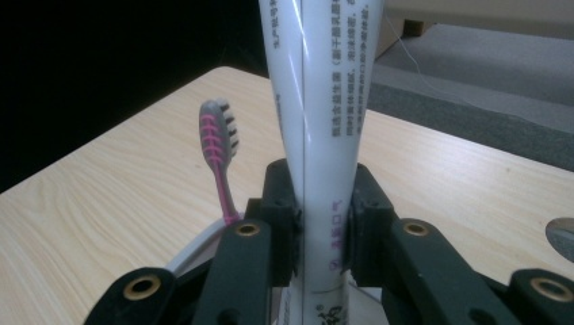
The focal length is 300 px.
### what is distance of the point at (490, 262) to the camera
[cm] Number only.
24.0

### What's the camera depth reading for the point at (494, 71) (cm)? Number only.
154.6

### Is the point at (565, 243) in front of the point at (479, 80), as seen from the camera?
yes

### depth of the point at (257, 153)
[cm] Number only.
36.6

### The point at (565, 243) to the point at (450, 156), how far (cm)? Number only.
12.1

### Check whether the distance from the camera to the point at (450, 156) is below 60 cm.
yes

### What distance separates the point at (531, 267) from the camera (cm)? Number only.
23.9

